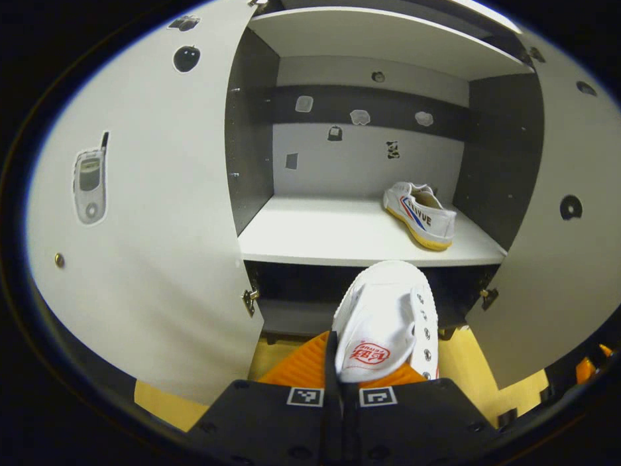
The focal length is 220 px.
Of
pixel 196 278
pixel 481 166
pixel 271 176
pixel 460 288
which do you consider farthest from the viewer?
pixel 271 176

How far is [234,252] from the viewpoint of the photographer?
292 millimetres

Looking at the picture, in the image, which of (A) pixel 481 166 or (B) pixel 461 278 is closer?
(A) pixel 481 166

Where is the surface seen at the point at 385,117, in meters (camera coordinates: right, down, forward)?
(0.169, -0.316, 0.415)

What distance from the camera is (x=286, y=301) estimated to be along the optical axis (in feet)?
1.44

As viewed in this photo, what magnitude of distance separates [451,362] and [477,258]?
1.099 feet

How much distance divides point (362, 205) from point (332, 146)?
0.18 metres

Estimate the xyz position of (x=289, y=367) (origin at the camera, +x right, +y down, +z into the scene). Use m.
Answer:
(-0.014, 0.079, 0.090)

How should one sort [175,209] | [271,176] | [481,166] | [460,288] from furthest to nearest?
[271,176], [460,288], [481,166], [175,209]

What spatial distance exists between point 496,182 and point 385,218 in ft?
0.85

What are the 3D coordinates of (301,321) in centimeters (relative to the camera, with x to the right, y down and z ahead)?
(-2.2, 20.0, 39.0)

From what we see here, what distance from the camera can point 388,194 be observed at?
1.400ft

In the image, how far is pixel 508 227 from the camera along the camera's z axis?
10.19 inches

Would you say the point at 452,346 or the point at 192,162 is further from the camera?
the point at 452,346

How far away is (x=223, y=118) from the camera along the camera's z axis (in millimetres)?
206

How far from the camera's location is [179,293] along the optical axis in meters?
0.17

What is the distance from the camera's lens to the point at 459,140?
402 mm

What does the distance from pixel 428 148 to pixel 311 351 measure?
1.795 ft

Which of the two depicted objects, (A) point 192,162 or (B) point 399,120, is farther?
(B) point 399,120

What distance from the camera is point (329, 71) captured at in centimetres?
36.6

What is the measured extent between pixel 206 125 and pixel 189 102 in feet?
0.14

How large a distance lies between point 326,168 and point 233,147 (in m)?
0.28

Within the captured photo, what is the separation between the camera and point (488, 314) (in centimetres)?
26.4
